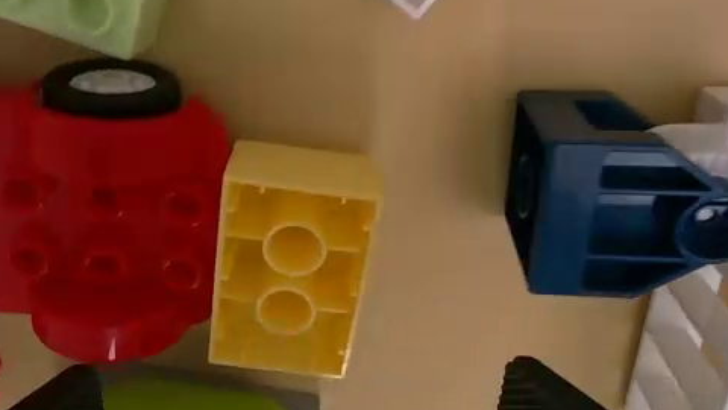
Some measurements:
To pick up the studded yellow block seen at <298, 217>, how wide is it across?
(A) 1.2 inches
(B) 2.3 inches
A
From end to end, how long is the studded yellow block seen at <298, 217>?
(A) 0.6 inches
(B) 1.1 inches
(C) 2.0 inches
C
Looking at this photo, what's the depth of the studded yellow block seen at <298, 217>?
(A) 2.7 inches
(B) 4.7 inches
B
